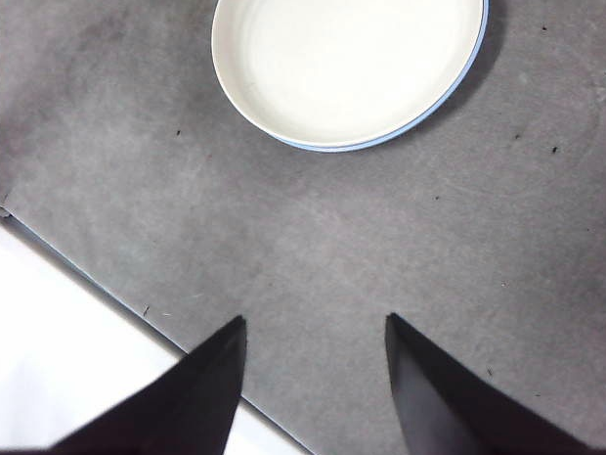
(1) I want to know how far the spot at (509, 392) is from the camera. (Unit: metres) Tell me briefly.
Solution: About 0.266 m.
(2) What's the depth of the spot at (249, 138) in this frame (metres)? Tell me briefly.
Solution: Somewhere near 0.371 m.
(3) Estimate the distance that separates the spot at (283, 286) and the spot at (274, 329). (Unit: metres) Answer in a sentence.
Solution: They're about 0.032 m apart.
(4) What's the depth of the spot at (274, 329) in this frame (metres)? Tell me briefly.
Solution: Close to 0.328 m.
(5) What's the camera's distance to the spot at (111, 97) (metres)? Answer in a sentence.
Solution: I'd estimate 0.435 m.
